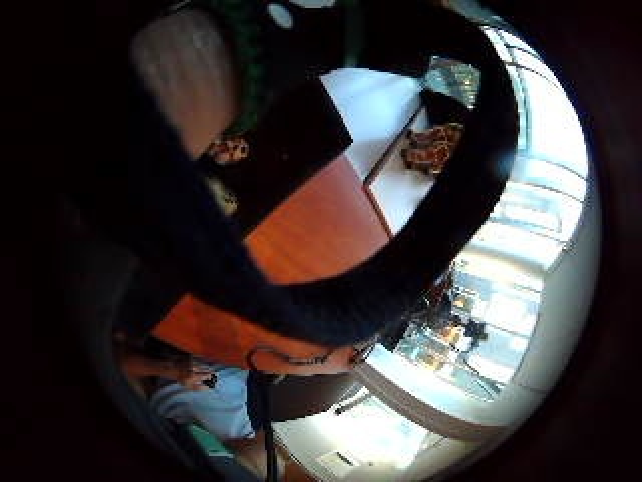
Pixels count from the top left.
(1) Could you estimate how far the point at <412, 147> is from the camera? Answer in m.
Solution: 0.518 meters from the camera.
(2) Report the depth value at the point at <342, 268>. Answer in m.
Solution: It's about 0.460 meters away.
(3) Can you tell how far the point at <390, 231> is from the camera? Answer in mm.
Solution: Around 567 millimeters.
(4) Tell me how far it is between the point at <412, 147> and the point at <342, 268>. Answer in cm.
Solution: That's roughly 53.6 centimeters.
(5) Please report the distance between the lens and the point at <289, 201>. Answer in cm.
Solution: That's 32.2 centimeters.
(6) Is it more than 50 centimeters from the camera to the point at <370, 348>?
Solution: Yep
